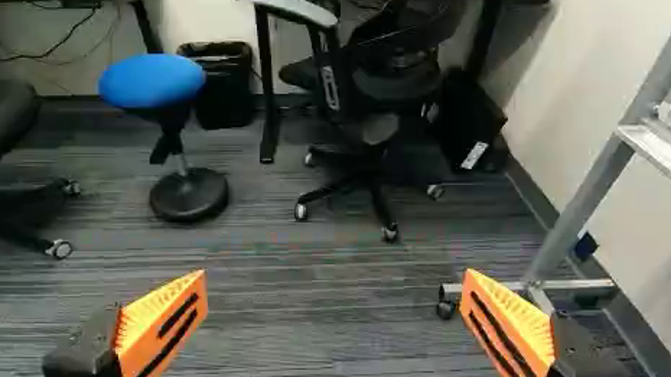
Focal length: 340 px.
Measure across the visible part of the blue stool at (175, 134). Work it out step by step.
True size ≈ 62.2 cm
Edges: (140, 55), (212, 216)
Size in pixels = √((212 − 140)² + (216 − 55)²) = 176 px
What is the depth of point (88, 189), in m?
1.554
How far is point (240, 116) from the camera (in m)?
1.968
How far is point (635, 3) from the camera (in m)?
1.004
